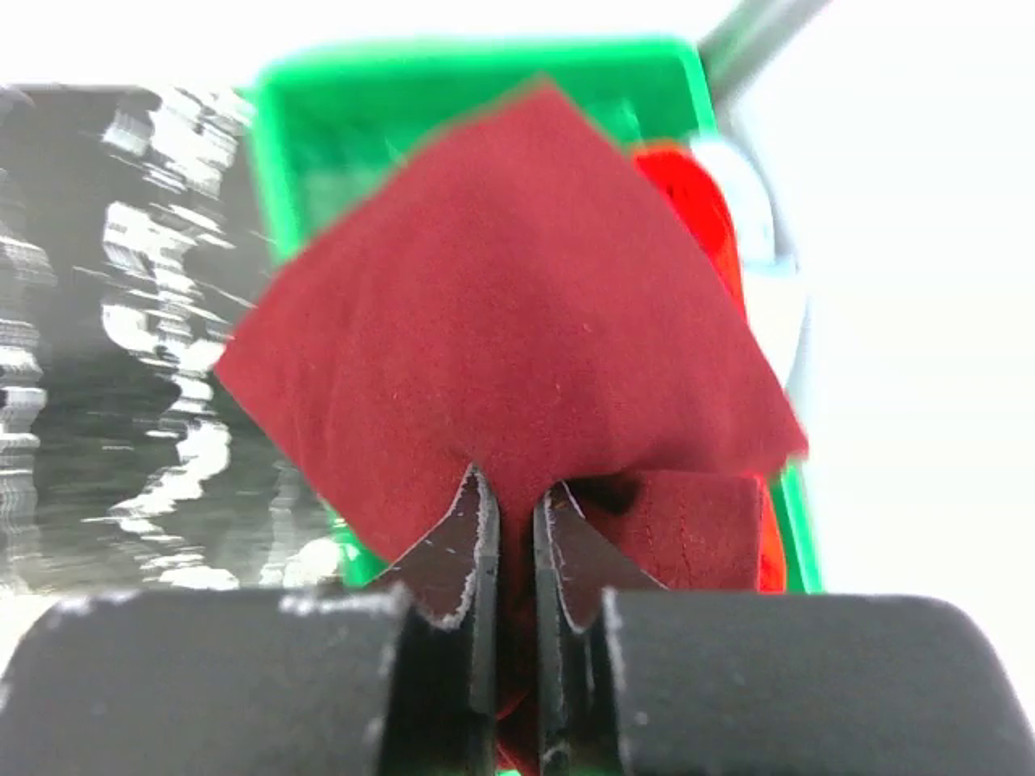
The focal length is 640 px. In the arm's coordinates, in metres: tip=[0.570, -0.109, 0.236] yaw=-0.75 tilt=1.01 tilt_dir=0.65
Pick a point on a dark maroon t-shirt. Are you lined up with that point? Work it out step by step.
Dark maroon t-shirt: at (502, 307)
Where the gripper would land, going straight down: (516, 477)
Error right in the image ~ -0.006 m
Error up in the image ~ 0.037 m
Image right, in the arm's axes = (cos(yaw), sin(yaw)) = (cos(-0.75), sin(-0.75)) = (0.732, -0.682)
Image up, in the arm's axes = (-sin(yaw), cos(yaw)) = (0.682, 0.732)
Move = error right * image right + error up * image up = -0.006 * (0.732, -0.682) + 0.037 * (0.682, 0.732) = (0.021, 0.031) m
Goal = tip + move = (0.570, -0.109) + (0.021, 0.031) = (0.591, -0.078) m
Distance to move = sqrt(0.021**2 + 0.031**2) = 0.037 m
Lined up (within 0.02 m)? 0.037 >= 0.02, so no
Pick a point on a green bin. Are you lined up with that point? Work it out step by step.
Green bin: at (324, 113)
Where the gripper would land, going straight down: (516, 477)
Error right in the image ~ -0.058 m
Error up in the image ~ 0.192 m
Image right, in the arm's axes = (cos(yaw), sin(yaw)) = (cos(-0.75), sin(-0.75)) = (0.732, -0.682)
Image up, in the arm's axes = (-sin(yaw), cos(yaw)) = (0.682, 0.732)
Move = error right * image right + error up * image up = -0.058 * (0.732, -0.682) + 0.192 * (0.682, 0.732) = (0.088, 0.180) m
Goal = tip + move = (0.570, -0.109) + (0.088, 0.180) = (0.658, 0.071) m
Distance to move = sqrt(0.088**2 + 0.180**2) = 0.200 m
Lined up (within 0.02 m)? 0.200 >= 0.02, so no
